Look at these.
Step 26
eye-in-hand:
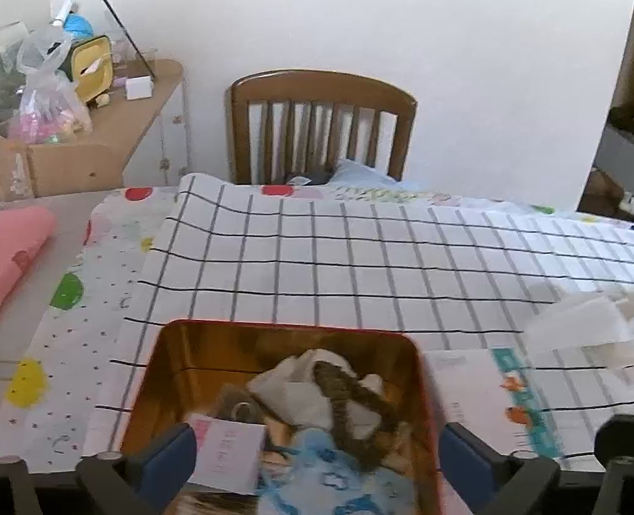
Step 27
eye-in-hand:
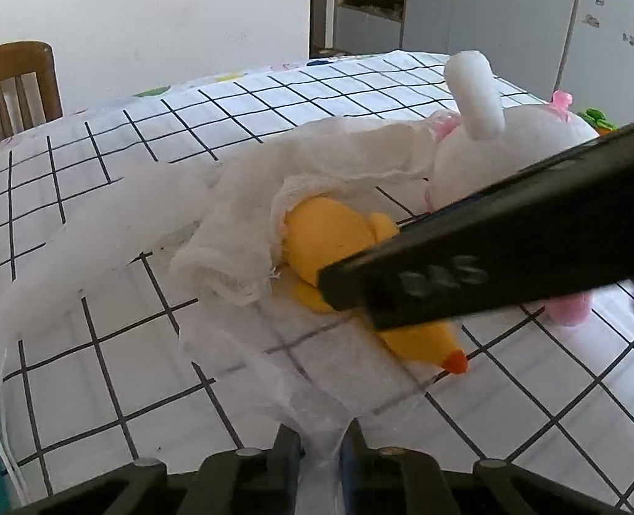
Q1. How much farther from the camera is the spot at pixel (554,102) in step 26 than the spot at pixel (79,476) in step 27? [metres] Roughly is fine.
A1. 1.06

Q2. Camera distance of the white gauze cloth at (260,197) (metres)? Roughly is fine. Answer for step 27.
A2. 0.22

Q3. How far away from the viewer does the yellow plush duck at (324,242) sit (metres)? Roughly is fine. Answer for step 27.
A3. 0.20

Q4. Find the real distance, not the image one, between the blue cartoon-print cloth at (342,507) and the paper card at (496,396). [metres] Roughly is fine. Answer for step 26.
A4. 0.15

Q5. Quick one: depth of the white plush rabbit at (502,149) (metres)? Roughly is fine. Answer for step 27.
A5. 0.19

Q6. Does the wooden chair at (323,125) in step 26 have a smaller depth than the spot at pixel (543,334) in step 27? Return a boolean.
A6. False

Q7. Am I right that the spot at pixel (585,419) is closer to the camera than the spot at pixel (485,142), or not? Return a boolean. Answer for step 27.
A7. True

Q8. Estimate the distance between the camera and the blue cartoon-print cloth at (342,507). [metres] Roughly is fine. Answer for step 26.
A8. 0.23

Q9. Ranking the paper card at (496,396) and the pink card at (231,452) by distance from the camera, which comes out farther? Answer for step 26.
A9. paper card

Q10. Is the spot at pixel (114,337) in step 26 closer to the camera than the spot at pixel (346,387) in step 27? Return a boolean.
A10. False

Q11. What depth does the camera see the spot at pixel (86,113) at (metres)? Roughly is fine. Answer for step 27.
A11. 0.39

